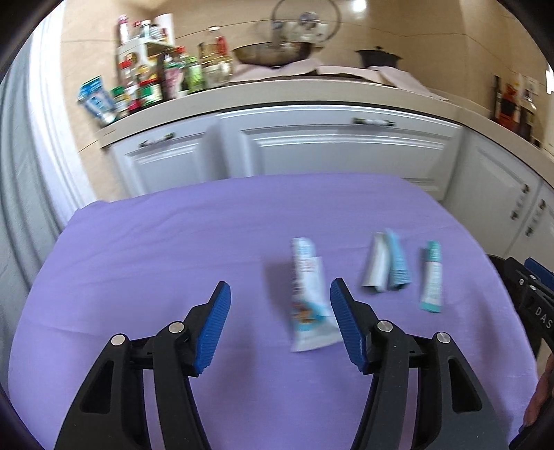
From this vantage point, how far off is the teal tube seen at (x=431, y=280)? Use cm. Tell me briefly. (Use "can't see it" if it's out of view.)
About 17.7 cm from the camera.
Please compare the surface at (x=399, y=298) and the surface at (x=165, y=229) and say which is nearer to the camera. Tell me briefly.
The surface at (x=399, y=298).
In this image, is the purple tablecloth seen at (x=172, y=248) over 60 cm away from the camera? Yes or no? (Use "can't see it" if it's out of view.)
no
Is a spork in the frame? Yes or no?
no
